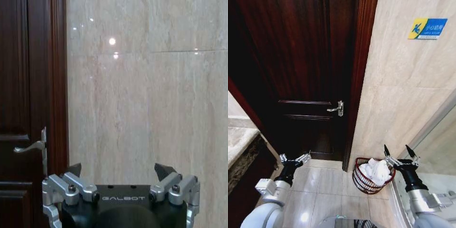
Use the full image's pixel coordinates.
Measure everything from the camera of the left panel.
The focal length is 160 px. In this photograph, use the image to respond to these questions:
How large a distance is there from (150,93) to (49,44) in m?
0.317

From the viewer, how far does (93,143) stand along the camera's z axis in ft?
1.523

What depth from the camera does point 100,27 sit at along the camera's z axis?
1.504 feet

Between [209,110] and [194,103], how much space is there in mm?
41

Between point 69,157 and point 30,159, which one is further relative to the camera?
point 30,159

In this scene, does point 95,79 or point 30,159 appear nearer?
point 95,79

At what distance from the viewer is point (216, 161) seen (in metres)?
0.443

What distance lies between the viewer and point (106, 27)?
1.501 ft

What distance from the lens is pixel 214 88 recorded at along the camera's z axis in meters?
0.441

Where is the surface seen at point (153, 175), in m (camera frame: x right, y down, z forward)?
(0.114, 0.137, 0.456)

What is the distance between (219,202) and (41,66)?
0.668m

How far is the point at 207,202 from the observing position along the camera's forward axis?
44.5cm

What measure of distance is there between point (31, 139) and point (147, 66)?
463 millimetres

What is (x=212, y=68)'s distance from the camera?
440 mm

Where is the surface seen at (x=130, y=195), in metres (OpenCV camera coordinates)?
(0.014, 0.051, 0.129)

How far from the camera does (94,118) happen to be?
18.22 inches

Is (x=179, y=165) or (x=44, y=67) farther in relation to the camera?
(x=44, y=67)
